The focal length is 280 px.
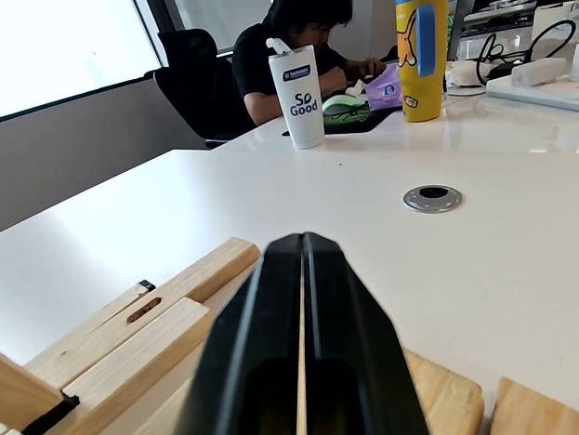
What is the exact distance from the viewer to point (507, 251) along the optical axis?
218 millimetres

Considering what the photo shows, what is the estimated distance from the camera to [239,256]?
27.3 cm

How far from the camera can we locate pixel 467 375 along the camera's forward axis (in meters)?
0.15

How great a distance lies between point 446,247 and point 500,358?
0.10 m

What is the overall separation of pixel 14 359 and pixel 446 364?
34.9 cm

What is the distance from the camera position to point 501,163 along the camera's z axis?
338mm

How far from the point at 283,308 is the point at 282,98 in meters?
0.54

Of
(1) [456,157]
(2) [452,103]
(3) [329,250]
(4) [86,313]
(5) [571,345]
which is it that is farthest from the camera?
(2) [452,103]

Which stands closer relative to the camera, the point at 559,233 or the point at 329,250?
the point at 329,250

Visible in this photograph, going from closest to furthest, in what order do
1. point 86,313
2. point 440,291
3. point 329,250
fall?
point 329,250 → point 440,291 → point 86,313

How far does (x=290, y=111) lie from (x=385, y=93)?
0.25m

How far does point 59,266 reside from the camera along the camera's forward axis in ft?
1.24

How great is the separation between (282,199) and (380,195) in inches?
5.29

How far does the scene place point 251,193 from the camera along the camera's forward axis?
1.454ft

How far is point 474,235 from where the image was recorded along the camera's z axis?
0.24m

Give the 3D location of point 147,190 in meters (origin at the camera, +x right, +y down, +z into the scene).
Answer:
(-0.286, -0.054, 0.577)

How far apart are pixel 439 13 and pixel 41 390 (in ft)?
2.11

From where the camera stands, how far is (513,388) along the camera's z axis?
0.397ft

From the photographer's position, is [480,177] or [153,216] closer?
[480,177]

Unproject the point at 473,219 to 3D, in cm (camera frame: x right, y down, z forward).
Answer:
(17.1, 0.2, 26.1)

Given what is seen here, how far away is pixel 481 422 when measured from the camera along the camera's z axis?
116 mm

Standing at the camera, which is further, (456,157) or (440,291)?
(456,157)

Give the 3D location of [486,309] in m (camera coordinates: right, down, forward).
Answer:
(0.129, 0.061, 0.180)
